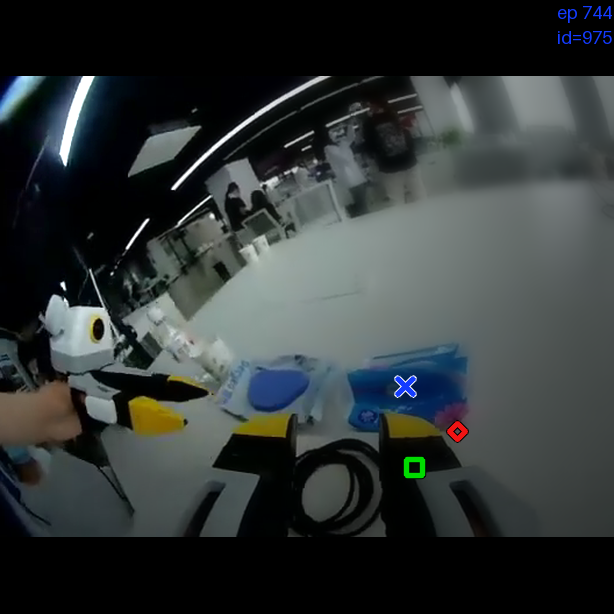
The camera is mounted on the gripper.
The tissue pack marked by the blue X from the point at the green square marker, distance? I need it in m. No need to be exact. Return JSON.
{"result_m": 0.19}

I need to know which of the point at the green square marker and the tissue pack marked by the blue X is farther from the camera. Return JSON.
{"result": "tissue pack marked by the blue X"}

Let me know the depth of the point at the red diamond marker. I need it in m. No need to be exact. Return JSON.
{"result_m": 0.18}

